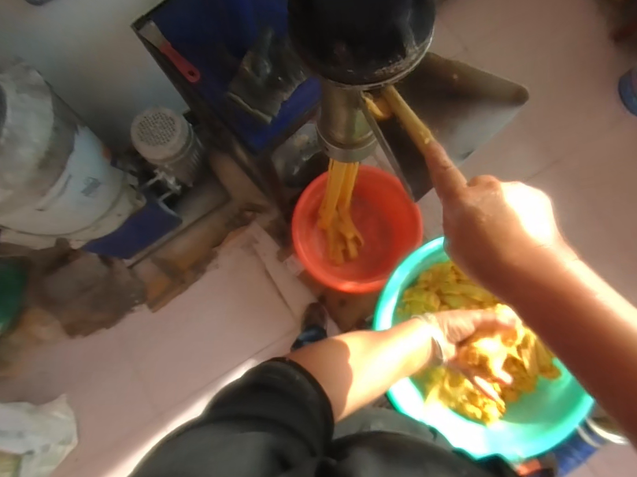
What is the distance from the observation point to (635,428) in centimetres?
22.2

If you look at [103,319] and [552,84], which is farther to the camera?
[552,84]

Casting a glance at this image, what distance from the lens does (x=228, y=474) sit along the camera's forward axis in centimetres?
17.5

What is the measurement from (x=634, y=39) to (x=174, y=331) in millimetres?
2434

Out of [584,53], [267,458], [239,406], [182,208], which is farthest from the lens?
[584,53]

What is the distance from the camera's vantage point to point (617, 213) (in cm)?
136.2

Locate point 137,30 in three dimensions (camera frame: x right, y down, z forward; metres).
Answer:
(-0.401, -0.461, 0.752)

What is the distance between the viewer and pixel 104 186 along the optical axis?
878mm

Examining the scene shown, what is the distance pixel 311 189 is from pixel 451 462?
1041 mm

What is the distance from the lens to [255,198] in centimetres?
137.2

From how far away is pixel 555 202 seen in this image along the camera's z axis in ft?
5.013

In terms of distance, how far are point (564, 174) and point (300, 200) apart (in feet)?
3.791

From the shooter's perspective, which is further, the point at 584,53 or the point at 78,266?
the point at 584,53

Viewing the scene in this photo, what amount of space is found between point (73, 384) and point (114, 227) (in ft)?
2.785

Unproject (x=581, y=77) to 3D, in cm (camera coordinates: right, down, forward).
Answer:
(138.1, -84.9, 178.6)

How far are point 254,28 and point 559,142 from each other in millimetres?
1393

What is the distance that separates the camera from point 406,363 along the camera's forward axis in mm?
411

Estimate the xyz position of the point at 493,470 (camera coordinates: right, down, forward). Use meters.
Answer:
(0.113, 0.150, 0.219)

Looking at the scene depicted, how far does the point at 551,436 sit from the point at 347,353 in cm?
54.9

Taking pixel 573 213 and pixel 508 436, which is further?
pixel 573 213

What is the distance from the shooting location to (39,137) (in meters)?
0.643

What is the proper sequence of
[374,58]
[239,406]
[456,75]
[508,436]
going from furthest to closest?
[508,436]
[456,75]
[374,58]
[239,406]

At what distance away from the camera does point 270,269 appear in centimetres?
137.6
